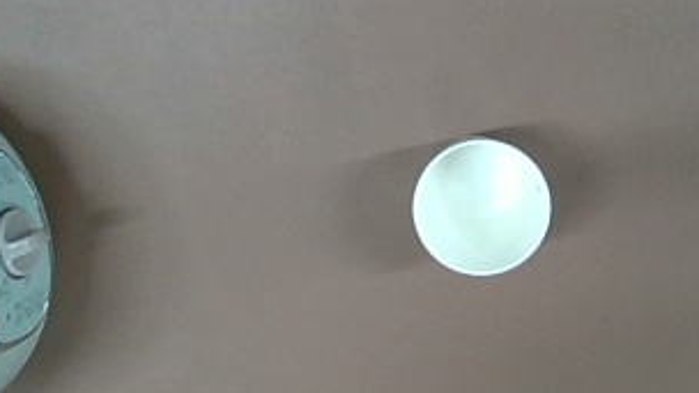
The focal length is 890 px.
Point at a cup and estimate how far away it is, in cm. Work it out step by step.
Pixel: (479, 207)
Endpoints: (433, 159), (530, 257)
Apparent size = √((530 - 433)² + (257 - 159)²) = 138 px
True size ≈ 7.8 cm
Depth = focal length · true size / apparent size = 890 · 7.8 / 138 = 50.3 cm
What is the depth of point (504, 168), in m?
0.50
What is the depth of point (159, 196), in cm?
58.9
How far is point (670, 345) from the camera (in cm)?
59.5
